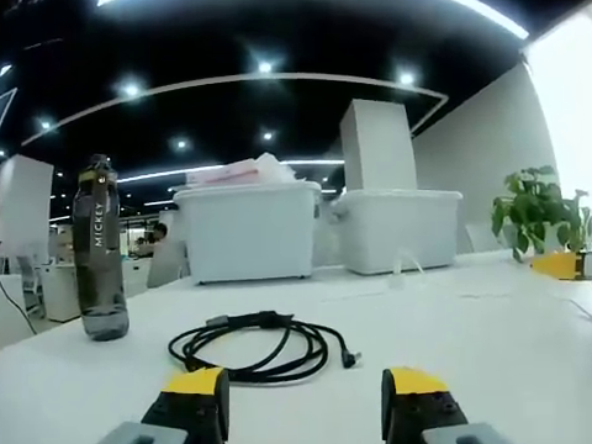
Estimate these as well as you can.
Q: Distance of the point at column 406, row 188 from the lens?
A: Approximately 9.7 feet.
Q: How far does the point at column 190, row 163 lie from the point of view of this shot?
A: Approximately 16.4 feet.
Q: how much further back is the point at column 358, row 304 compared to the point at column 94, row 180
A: Approximately 0.5 feet.
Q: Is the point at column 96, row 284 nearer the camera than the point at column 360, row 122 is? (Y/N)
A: Y.
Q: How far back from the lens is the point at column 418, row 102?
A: Approximately 10.7 feet.
